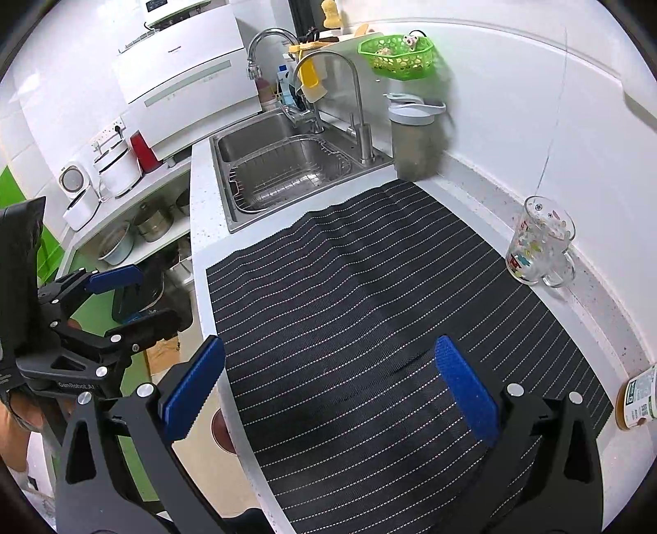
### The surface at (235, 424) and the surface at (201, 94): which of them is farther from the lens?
surface at (201, 94)

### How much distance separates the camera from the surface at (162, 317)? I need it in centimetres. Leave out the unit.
13.4

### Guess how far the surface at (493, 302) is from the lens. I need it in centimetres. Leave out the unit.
29.8

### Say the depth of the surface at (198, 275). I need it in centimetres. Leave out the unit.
42.6

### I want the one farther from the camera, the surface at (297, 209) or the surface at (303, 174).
surface at (303, 174)

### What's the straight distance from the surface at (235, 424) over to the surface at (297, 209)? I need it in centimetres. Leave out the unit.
39.0

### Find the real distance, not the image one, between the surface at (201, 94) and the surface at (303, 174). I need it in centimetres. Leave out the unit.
60.5

